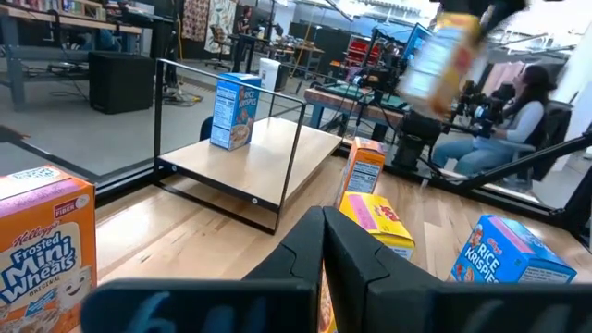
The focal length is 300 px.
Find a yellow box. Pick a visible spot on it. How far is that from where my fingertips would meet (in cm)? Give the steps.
Where the fingertips would meet: pixel (325, 221), depth: about 11.0 cm
Yellow box: pixel (366, 208), depth: about 24.9 cm
Ahead = object depth - fingertip depth = 24.9 - 11.0 = 13.9 cm
Right of the fingertips: about 4.7 cm
Down from the fingertips: about 1.4 cm
Straight-line distance = sqrt(ahead^2 + right^2 + down^2) = sqrt(13.9^2 + 4.7^2 + 1.4^2) = 14.7 cm
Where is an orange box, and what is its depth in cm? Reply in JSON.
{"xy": [48, 251], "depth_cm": 18.5}
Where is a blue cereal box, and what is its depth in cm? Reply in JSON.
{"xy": [506, 255], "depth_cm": 25.6}
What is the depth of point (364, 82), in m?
1.753
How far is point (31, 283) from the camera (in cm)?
18.4
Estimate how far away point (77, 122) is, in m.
2.726
